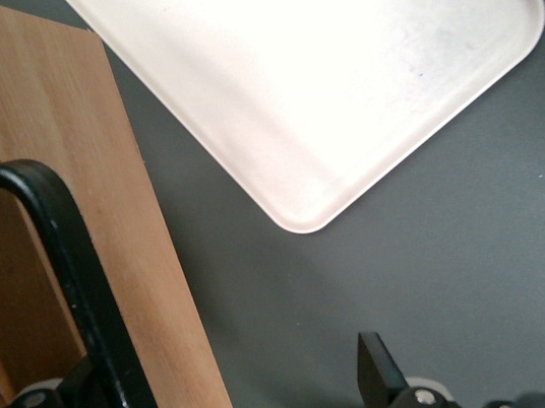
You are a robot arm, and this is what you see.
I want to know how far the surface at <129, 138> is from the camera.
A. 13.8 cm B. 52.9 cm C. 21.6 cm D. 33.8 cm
C.
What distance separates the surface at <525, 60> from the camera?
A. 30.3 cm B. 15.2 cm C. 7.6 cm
A.
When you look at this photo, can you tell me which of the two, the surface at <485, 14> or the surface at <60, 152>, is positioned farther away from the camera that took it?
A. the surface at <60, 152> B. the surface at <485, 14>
B.
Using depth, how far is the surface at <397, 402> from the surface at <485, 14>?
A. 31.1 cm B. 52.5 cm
A.
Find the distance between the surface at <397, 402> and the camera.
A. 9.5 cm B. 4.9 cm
A.
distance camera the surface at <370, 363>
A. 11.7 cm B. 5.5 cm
A.
